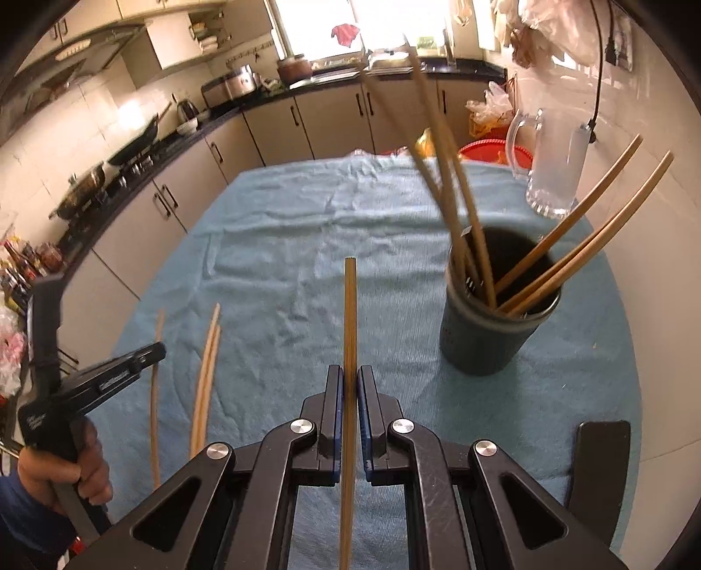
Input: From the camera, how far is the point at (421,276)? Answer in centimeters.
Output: 28.1 centimeters or so.
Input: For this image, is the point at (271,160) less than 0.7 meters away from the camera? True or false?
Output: false
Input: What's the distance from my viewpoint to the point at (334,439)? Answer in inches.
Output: About 3.0 inches.
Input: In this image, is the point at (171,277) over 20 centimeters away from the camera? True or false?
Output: true
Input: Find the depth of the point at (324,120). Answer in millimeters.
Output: I'd estimate 1206 millimeters.
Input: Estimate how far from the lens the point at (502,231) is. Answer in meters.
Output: I'd estimate 0.168 meters.
